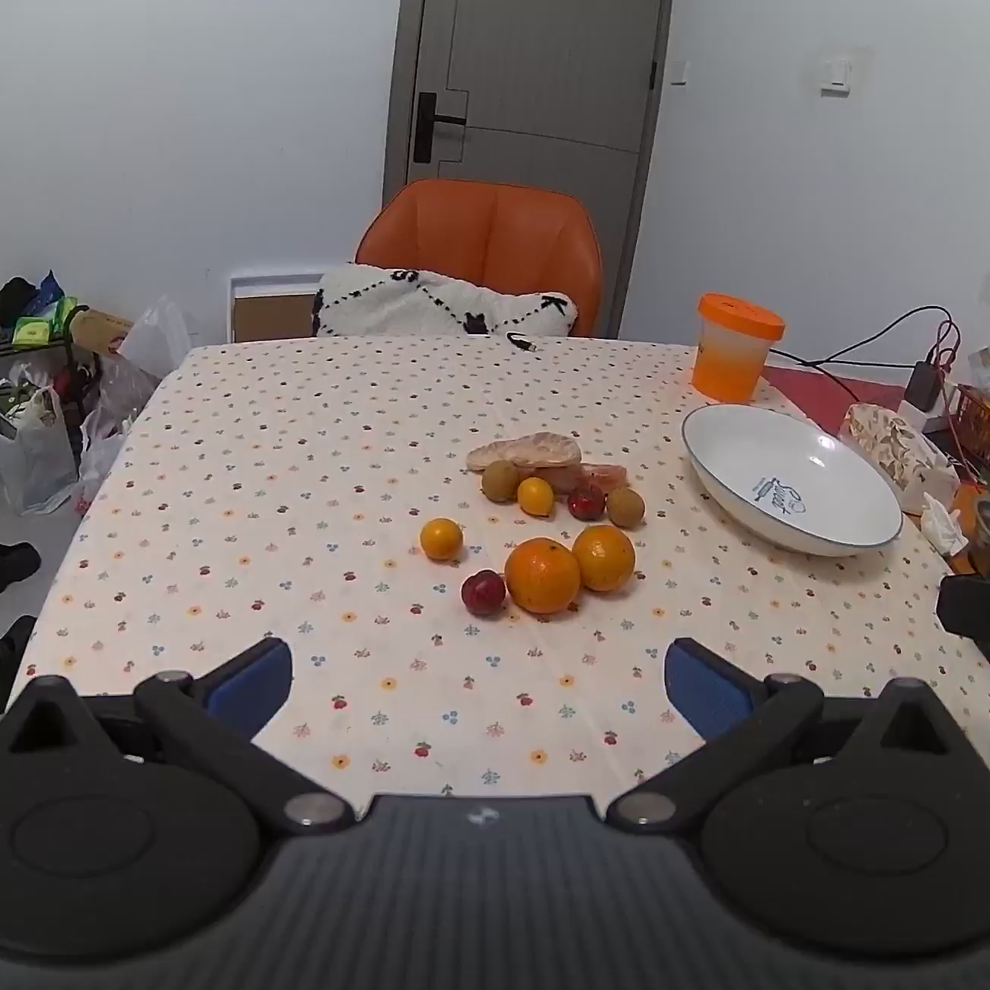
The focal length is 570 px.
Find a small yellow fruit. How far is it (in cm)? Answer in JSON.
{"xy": [442, 538], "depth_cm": 33.4}
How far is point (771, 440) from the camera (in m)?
0.487
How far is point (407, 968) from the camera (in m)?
0.036
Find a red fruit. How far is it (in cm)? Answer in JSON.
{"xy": [483, 592], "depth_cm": 30.0}
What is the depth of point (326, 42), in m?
1.213
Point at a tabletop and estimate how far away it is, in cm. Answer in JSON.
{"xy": [259, 473], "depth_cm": 39.6}
